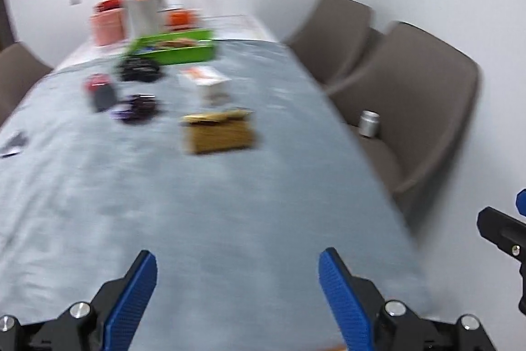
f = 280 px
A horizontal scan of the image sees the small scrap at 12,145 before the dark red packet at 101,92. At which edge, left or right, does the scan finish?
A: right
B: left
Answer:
A: right
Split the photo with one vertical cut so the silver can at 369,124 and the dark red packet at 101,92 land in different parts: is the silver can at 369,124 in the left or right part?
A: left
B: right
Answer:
B: right
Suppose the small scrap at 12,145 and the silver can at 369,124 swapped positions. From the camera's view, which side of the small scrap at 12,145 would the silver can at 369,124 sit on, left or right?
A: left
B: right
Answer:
A: left
